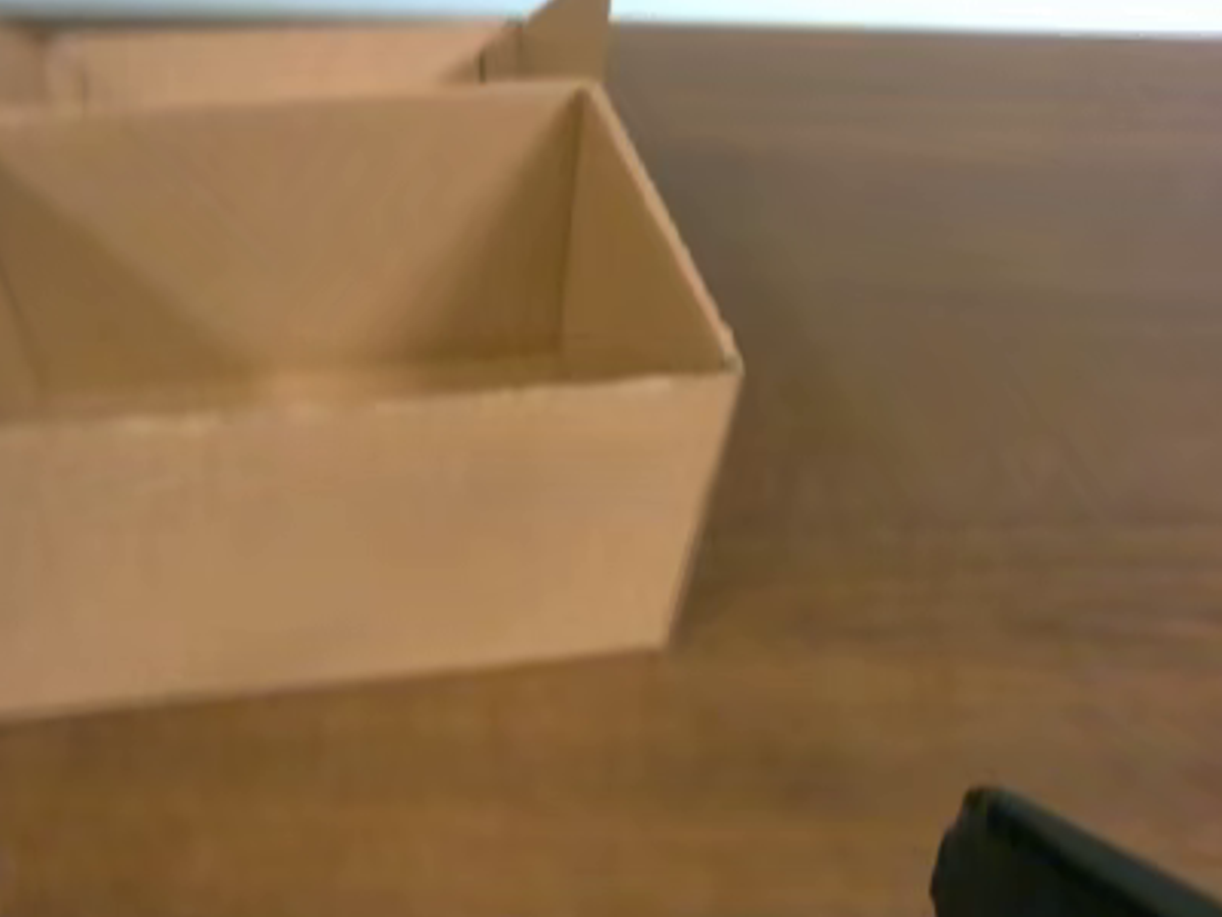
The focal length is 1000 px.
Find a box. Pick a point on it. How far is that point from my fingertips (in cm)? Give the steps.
Where the fingertips would meet: at (468, 840), depth ≈ 9.5 cm
Box: at (245, 420), depth ≈ 19.6 cm
Ahead = object depth - fingertip depth = 19.6 - 9.5 = 10.1 cm
Right of the fingertips ≈ -4.5 cm
Down from the fingertips ≈ -4.7 cm
Straight-line distance = sqrt(ahead^2 + right^2 + down^2) = sqrt(10.1^2 + (-4.5)^2 + (-4.7)^2) = 12.0 cm
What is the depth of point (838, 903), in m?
0.232
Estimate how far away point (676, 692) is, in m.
0.270
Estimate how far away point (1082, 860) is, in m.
0.076
